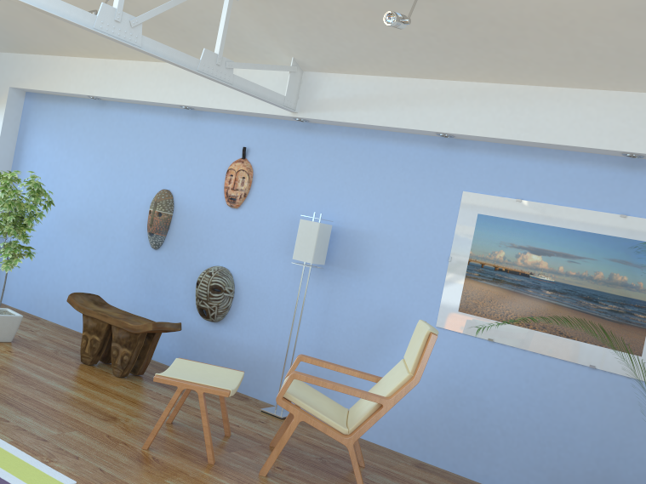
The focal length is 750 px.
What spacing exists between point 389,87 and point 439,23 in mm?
829

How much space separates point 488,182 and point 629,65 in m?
1.17

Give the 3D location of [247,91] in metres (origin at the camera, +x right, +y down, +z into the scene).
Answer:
(-0.52, -1.04, 5.18)

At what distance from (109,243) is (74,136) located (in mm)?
1209

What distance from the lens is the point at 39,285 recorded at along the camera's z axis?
24.3ft

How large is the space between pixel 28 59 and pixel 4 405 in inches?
166

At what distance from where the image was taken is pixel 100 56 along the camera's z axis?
6.86 meters

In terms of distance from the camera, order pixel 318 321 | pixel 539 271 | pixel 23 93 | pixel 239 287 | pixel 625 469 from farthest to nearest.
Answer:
pixel 23 93 → pixel 239 287 → pixel 318 321 → pixel 539 271 → pixel 625 469

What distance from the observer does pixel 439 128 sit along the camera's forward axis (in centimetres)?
507

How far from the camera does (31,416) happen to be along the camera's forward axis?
442 cm

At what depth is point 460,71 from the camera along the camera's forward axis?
4.91 meters

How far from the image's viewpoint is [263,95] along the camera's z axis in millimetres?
5340

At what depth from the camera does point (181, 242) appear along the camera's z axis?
6456mm

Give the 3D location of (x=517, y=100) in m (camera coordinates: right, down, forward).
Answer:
(1.22, -0.89, 4.81)

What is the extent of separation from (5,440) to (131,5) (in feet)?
11.1

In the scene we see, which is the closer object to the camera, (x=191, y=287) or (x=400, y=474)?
(x=400, y=474)

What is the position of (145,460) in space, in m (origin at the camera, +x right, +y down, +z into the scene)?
(-0.97, 1.19, 4.09)

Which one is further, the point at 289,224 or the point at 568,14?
the point at 289,224

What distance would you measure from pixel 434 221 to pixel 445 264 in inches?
12.1

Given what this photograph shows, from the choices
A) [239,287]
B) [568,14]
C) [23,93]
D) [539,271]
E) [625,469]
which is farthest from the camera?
[23,93]

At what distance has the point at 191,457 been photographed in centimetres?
429

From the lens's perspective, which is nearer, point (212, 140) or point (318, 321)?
point (318, 321)

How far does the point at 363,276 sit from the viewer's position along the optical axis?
5.51 m
